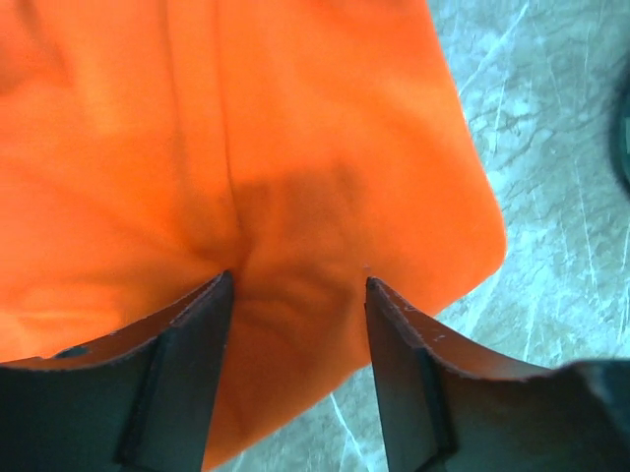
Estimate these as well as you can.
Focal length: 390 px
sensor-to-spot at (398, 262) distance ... 0.16 m.
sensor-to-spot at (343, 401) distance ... 0.20 m.
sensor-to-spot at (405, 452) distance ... 0.09 m.
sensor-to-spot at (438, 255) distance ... 0.17 m.
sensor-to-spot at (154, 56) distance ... 0.14 m.
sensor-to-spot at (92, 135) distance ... 0.14 m.
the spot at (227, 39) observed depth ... 0.14 m.
